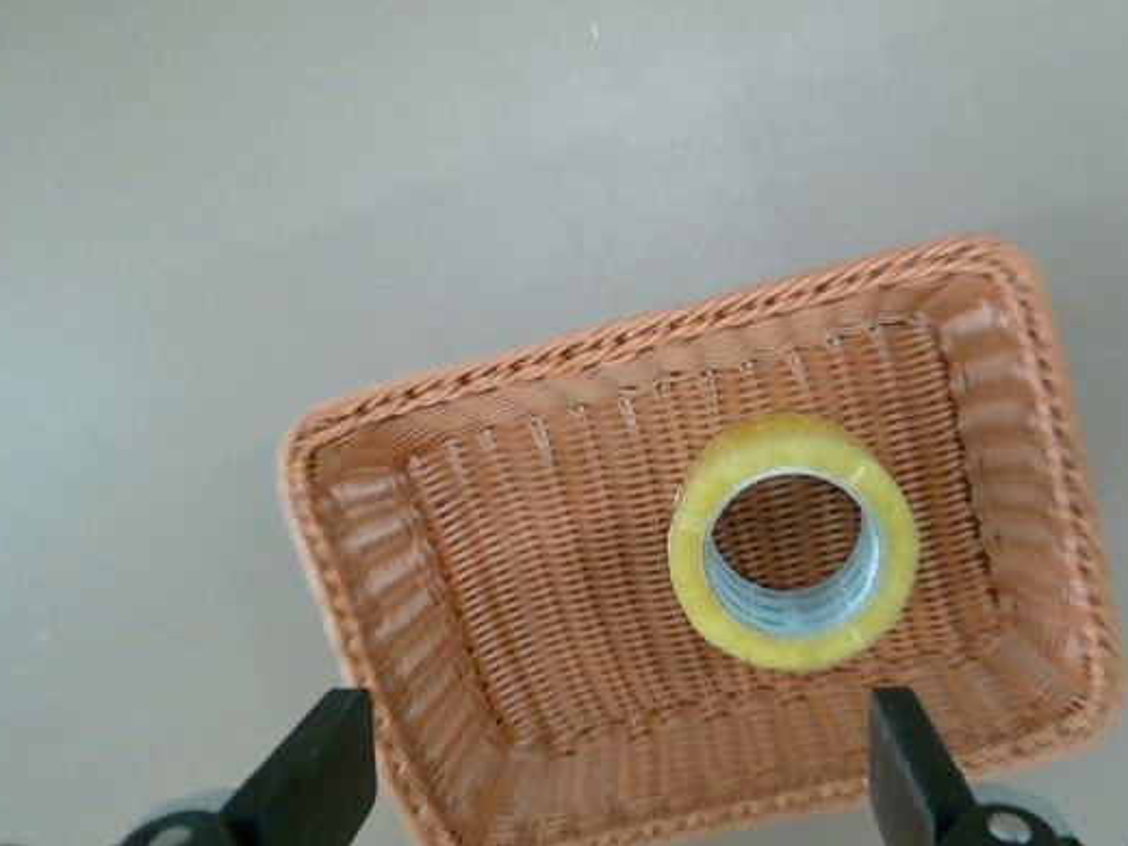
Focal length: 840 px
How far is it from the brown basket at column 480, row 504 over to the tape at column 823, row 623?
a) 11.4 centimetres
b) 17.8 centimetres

b

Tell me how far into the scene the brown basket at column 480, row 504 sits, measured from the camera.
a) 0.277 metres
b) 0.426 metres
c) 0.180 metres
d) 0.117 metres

b

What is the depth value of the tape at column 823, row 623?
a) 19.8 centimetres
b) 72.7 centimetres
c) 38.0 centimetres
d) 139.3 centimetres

c

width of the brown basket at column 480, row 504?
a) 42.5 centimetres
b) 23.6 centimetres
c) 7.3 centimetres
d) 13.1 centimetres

b

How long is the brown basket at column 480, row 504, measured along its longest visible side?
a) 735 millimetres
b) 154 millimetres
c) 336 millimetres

c

